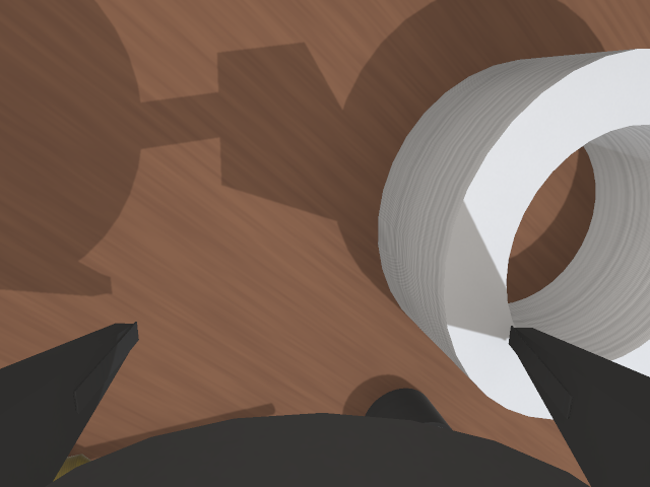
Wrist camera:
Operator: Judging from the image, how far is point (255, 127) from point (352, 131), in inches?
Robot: 1.3 inches
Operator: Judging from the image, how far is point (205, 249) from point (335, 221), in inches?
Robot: 1.8 inches
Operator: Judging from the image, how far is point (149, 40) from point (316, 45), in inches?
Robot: 1.9 inches
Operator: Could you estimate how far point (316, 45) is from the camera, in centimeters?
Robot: 14.7 centimeters
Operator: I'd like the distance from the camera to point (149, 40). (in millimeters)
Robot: 134 millimeters
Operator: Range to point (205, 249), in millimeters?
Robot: 157 millimeters
